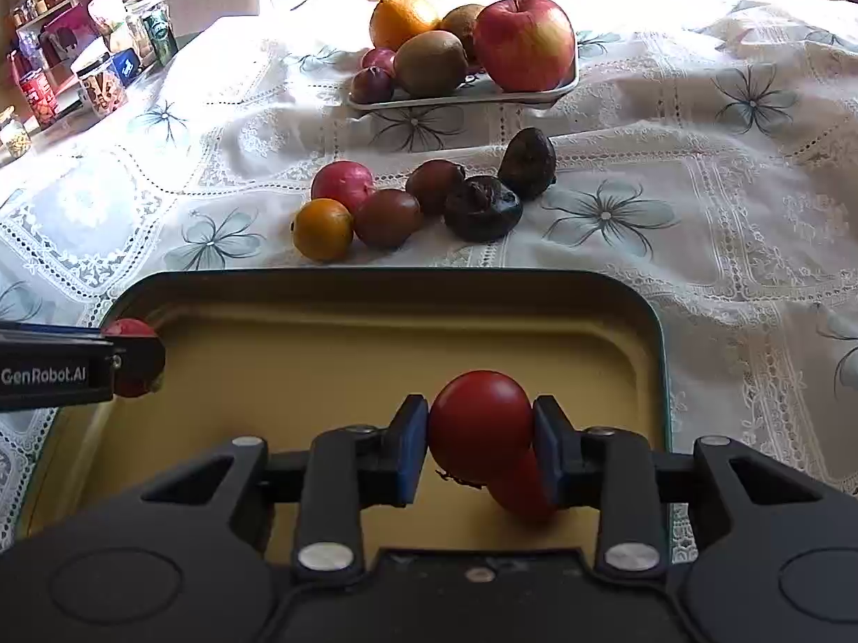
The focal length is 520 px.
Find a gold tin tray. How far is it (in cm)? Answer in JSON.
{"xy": [284, 356], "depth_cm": 26.0}
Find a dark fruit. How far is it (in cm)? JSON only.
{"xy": [482, 210], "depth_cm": 28.6}
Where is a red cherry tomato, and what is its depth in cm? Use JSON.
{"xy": [478, 428], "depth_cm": 12.0}
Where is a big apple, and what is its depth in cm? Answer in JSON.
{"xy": [521, 37], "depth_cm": 33.2}
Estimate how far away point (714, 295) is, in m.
0.244
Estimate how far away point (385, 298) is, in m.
0.257
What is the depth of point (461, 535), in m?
0.188
